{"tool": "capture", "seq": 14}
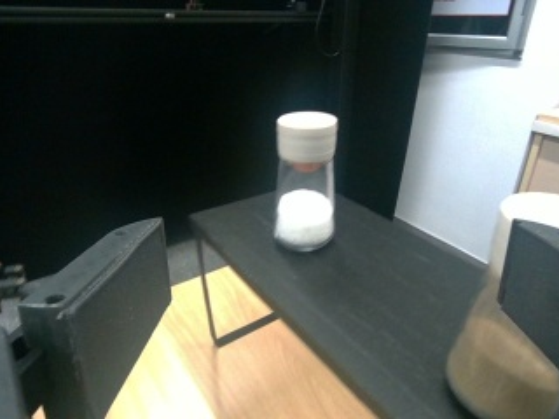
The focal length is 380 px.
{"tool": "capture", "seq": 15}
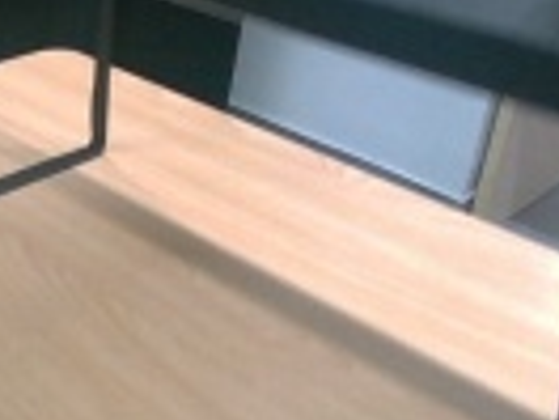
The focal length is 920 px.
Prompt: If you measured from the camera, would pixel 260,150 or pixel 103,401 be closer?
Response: Pixel 103,401

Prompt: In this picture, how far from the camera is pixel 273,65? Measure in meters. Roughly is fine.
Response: 2.02 metres

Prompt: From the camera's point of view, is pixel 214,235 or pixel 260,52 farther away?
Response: Pixel 260,52

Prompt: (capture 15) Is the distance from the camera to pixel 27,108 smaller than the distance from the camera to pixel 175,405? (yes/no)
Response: No

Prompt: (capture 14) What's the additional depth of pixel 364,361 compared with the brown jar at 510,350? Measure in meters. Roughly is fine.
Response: 0.06 metres

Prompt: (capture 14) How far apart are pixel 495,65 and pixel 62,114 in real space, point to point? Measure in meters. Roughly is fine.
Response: 1.50 metres

